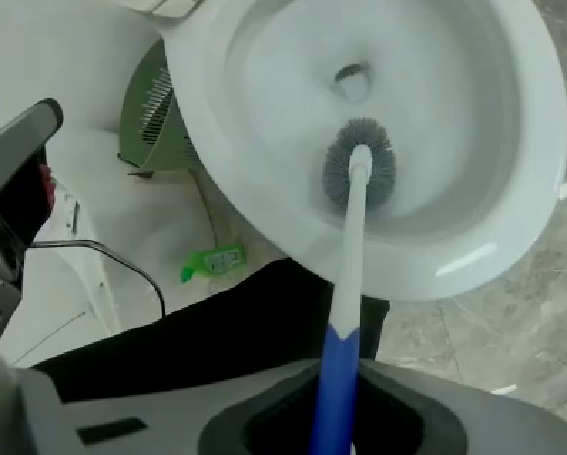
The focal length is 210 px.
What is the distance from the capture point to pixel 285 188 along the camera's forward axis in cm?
20.2

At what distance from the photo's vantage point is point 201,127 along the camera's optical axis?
0.235 metres

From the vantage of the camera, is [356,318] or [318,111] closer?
[356,318]

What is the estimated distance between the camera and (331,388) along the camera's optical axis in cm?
7.3

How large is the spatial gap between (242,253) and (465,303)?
0.707 m

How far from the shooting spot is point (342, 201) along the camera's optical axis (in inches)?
8.78

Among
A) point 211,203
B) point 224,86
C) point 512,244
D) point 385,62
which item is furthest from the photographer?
point 211,203

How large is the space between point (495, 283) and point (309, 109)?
56.5 cm

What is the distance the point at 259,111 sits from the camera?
311 mm

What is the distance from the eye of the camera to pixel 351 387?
0.071 m

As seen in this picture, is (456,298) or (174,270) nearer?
(456,298)

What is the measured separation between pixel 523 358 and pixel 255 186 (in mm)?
764

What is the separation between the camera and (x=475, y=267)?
0.106 metres

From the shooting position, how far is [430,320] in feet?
1.437

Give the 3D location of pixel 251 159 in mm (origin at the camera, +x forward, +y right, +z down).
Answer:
(219, -33, -67)

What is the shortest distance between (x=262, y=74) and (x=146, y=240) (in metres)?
0.507

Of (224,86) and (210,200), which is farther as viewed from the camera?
(210,200)

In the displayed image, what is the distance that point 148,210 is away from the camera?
61.5 cm

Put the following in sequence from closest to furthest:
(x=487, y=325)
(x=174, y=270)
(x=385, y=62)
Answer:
(x=385, y=62)
(x=487, y=325)
(x=174, y=270)

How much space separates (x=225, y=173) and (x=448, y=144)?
24.9 cm

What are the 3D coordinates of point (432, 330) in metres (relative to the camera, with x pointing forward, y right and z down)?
(0.435, 0.384, 0.270)

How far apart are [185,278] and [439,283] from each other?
0.602 m

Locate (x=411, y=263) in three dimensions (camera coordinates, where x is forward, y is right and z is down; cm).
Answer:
(13.3, 8.9, 2.4)
